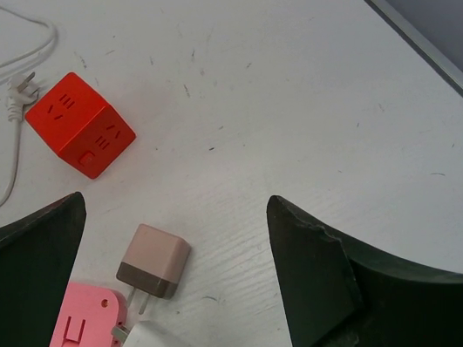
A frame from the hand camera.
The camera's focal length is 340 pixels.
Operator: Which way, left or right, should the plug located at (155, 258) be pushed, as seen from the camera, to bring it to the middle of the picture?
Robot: Right
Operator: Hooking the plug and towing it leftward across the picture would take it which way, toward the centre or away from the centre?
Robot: Away from the centre
